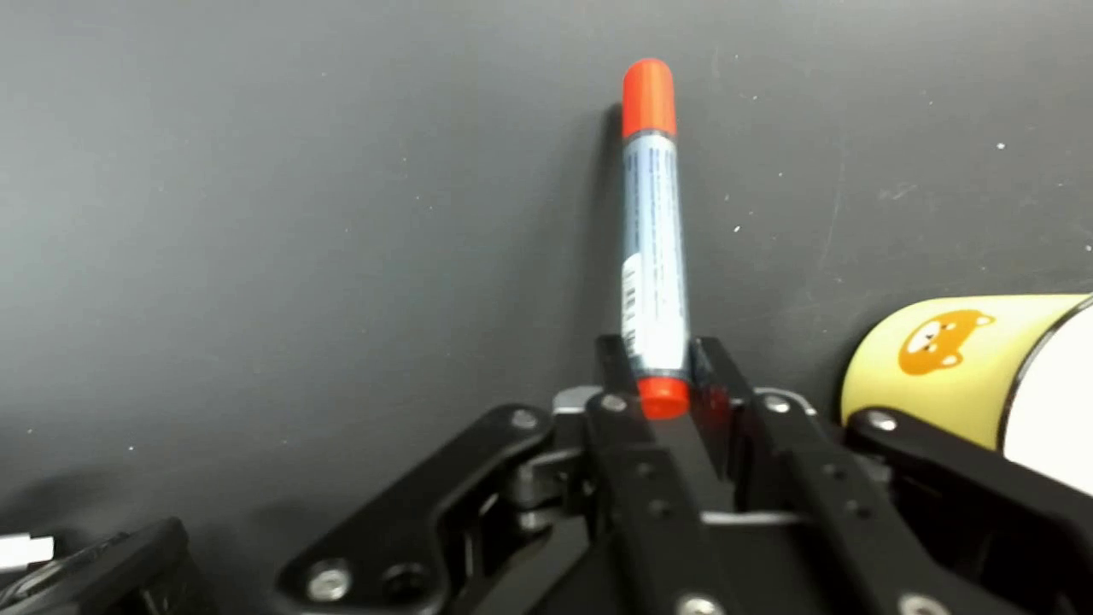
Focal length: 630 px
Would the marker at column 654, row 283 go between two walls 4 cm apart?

Yes.

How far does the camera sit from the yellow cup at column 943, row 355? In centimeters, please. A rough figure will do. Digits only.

20

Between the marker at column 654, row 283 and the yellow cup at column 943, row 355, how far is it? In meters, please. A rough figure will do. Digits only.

0.11

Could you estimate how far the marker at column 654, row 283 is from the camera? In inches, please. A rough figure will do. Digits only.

7

